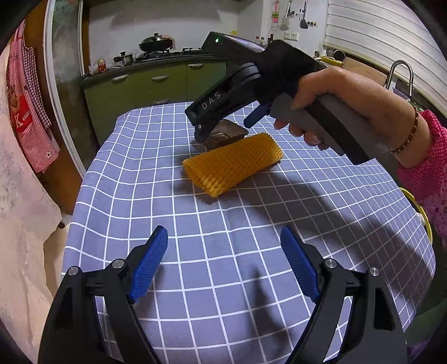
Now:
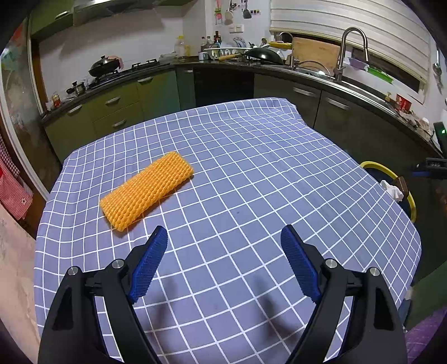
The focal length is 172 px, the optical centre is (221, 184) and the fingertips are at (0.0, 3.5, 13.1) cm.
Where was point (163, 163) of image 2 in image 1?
[254, 141]
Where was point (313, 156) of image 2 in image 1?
[368, 170]
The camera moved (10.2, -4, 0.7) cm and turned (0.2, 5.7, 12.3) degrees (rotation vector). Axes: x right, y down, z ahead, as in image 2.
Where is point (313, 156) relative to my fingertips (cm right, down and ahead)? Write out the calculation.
Match in image 1: (368, 170)
Lens distortion: too large to triangulate
Estimated depth ≈ 29.5 cm
Right of the camera ≈ 17.8 cm
Down from the camera ≈ -5.4 cm
From the fingertips = (right, down, depth) − fingertips = (17.8, -5.4, 29.5) − (0.0, 3.5, 13.1) = (17.8, -8.9, 16.4) cm
Between the fingers? no
